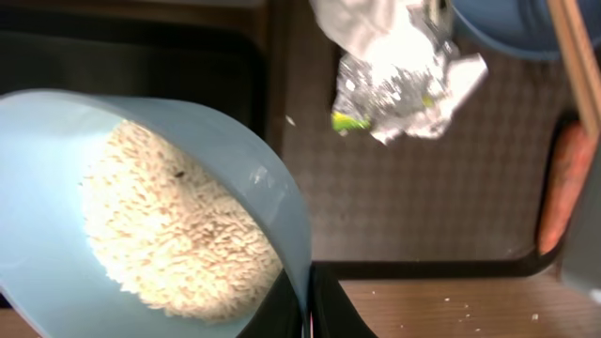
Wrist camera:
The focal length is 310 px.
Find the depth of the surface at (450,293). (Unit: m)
From where the picture was taken, the surface at (450,293) is about 0.303 m away.
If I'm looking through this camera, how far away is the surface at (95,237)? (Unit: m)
The estimated depth of the surface at (95,237) from the camera is 0.121 m.
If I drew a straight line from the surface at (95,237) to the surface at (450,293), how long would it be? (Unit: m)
The surface at (95,237) and the surface at (450,293) sit about 0.309 m from each other.
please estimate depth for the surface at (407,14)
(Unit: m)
By my estimate, the surface at (407,14) is 0.184 m from the camera.
